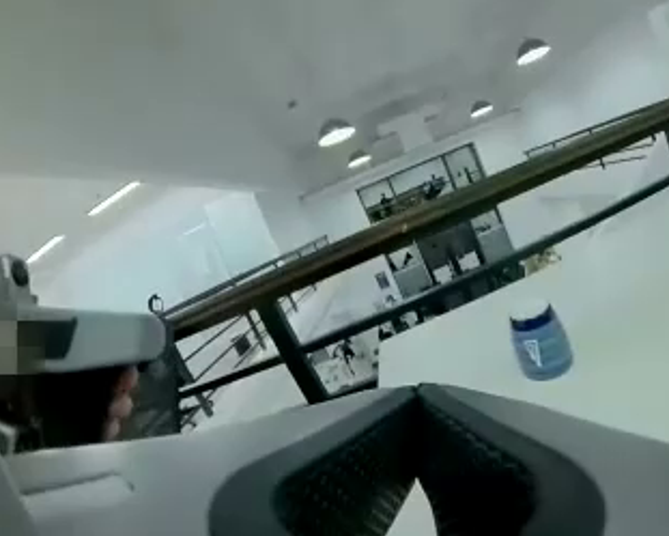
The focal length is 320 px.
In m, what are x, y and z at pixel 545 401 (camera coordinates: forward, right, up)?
(0.336, 0.250, -0.176)

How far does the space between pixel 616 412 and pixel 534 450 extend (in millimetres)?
332

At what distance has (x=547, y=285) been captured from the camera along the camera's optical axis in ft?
1.961

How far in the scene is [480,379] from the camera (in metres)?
0.454

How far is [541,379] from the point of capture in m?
0.369

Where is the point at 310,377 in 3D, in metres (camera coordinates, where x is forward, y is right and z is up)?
(0.967, -0.076, -0.322)

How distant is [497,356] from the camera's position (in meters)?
0.482

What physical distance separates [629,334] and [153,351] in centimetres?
52.2

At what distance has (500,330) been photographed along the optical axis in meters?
0.551

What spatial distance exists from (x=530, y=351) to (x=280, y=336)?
0.717m

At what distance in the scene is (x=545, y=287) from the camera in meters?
0.594

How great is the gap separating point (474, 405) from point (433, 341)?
0.596m

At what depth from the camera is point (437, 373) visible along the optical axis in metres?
0.534

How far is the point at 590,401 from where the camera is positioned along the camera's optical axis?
289 mm

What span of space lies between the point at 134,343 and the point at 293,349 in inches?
31.91

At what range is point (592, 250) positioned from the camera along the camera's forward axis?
612 millimetres

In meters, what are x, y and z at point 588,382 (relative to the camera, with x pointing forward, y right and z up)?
(0.315, 0.303, -0.154)
